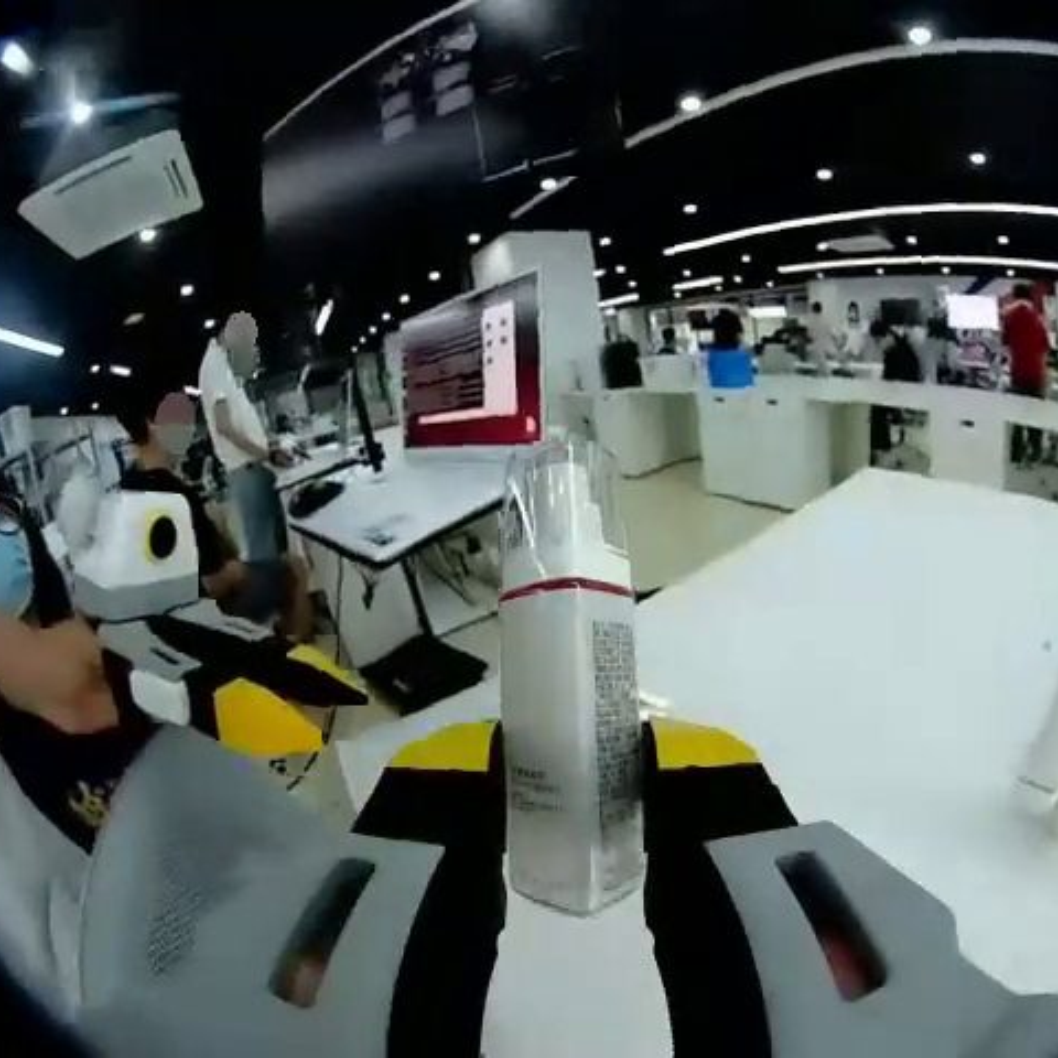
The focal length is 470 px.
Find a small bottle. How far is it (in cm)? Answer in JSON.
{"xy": [571, 726], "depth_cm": 9.3}
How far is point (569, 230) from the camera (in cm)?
441.1
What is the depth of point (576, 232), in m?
4.334
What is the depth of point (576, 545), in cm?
10.9
